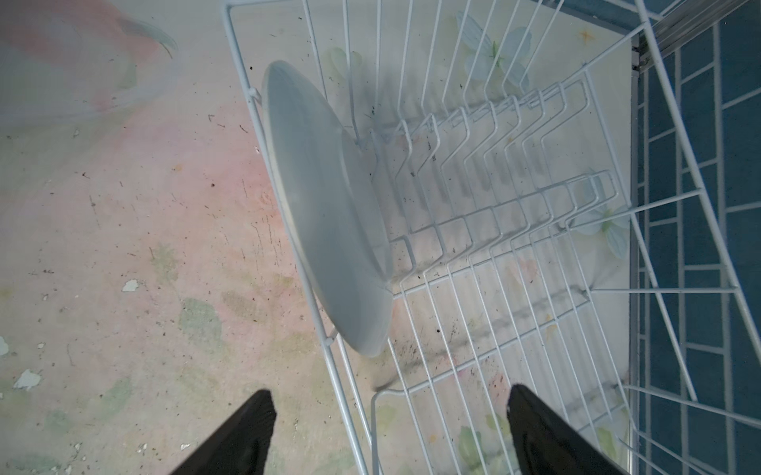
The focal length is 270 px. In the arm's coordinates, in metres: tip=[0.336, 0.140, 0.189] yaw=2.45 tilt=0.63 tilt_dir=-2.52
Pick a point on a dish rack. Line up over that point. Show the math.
Dish rack: at (500, 165)
Spot straight below the gripper: (351, 327)
Error right in the image ≈ 0.175 m
Error up in the image ≈ 0.172 m
Image right, in the arm's axes = (cos(yaw), sin(yaw)) = (cos(2.45), sin(2.45)) = (-0.770, 0.638)
Image up, in the arm's axes = (-sin(yaw), cos(yaw)) = (-0.638, -0.770)
Move = error right · image right + error up · image up = 0.175 · (-0.770, 0.638) + 0.172 · (-0.638, -0.770) = (-0.244, -0.021) m
Target = tip + move = (0.336, 0.140) + (-0.244, -0.021) = (0.092, 0.119) m
Distance to move = √((-0.244)² + (-0.021)²) = 0.245 m
Lined up before moving (within 0.02 m)? 0.245 ≥ 0.02, so no
